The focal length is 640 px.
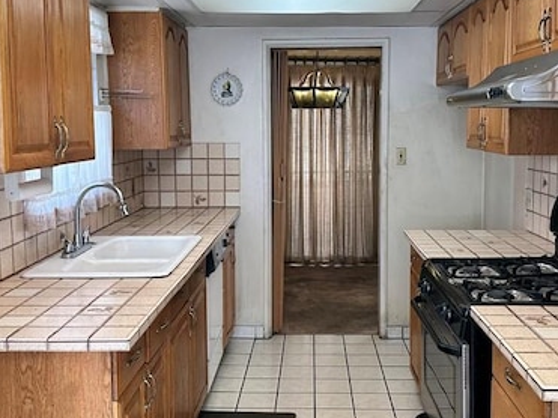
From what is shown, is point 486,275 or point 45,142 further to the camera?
point 486,275

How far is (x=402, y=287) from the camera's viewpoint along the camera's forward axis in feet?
14.7

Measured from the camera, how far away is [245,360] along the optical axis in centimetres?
414

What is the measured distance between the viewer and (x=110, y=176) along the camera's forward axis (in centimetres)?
359

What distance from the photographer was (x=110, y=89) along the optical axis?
142 inches

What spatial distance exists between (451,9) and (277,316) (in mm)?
2449

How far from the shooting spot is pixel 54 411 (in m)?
1.89

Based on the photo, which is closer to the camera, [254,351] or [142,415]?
[142,415]

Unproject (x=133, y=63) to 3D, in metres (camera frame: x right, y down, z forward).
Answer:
(-0.81, -0.81, 3.56)

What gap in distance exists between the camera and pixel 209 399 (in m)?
3.55

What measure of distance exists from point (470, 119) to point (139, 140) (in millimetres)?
1854

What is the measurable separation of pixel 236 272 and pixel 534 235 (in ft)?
6.63

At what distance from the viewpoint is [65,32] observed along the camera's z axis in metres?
2.20

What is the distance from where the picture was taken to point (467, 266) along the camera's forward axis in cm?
273

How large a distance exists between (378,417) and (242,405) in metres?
0.72

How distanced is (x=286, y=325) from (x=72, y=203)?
225cm

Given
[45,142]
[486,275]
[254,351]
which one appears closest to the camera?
[45,142]

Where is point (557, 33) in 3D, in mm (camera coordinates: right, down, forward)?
(991, -624, 2219)

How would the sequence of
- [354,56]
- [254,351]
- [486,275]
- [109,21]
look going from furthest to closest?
[354,56] → [254,351] → [109,21] → [486,275]

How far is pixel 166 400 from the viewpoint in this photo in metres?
2.44

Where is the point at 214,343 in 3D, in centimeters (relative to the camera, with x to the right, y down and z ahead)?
(-36, 75, 362)

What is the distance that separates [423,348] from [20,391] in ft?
5.91

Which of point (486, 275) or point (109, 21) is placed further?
point (109, 21)
